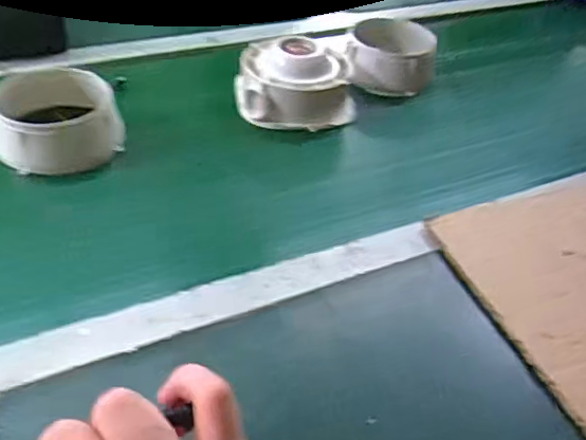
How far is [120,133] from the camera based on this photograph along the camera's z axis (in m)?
0.626

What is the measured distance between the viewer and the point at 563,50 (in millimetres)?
975

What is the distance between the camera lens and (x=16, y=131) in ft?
1.810

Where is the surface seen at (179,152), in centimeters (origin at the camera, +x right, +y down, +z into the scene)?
(-12.7, -7.5, 66.3)

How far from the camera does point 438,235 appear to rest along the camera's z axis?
53.6 centimetres

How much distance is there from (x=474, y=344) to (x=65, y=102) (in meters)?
0.444

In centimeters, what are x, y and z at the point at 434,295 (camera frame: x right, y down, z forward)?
(11.8, 6.3, 49.6)

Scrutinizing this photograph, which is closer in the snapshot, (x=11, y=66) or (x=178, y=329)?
(x=178, y=329)

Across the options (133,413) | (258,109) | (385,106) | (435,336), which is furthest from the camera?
(385,106)

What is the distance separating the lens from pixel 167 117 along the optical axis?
68.7 centimetres

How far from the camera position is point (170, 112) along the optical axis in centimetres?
69.2

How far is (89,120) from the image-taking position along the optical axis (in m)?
0.580

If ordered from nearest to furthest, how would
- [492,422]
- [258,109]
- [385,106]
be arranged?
[492,422], [258,109], [385,106]

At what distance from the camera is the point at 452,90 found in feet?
2.606

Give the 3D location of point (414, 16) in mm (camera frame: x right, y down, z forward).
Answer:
(190, -320, 930)

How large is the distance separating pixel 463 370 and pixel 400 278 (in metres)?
0.099

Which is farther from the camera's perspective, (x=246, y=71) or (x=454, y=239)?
(x=246, y=71)

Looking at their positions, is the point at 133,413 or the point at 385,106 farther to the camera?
the point at 385,106

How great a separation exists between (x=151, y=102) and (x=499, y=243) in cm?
41.9

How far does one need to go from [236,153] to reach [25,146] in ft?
0.719

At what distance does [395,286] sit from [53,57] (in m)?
0.511

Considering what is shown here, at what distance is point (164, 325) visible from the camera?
1.466ft

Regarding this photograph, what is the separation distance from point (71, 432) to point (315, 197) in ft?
1.452
